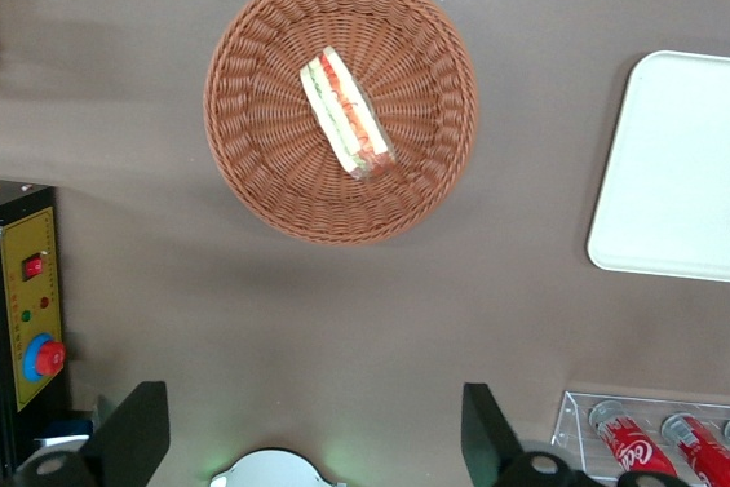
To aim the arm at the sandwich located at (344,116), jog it 0.002 meters to the right and 0.107 meters up.
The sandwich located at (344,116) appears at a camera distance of 0.493 meters.
